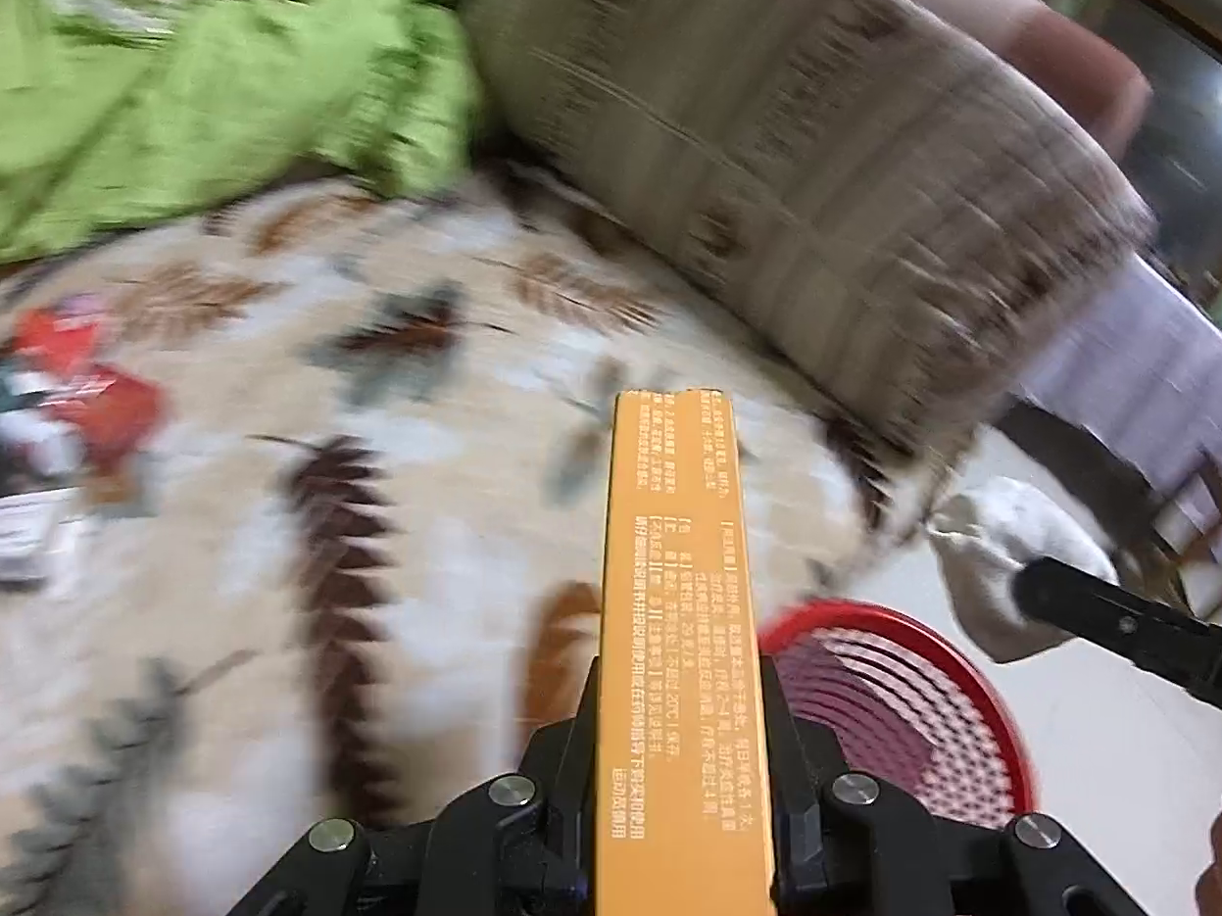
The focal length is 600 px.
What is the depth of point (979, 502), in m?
0.168
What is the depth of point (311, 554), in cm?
24.2
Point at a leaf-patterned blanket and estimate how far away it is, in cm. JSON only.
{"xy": [246, 650], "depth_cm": 19.8}
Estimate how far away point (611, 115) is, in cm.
52.3
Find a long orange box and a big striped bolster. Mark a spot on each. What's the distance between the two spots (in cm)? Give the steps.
Long orange box: at (677, 611), depth ≈ 8.8 cm
Big striped bolster: at (805, 131), depth ≈ 42.3 cm
Offset across the image ≈ 35.4 cm
Depth offset = 42.3 - 8.8 = 33.5 cm
Total distance = √(offset across the image² + depth offset²) = √(35.4² + 33.5²) = 48.7 cm
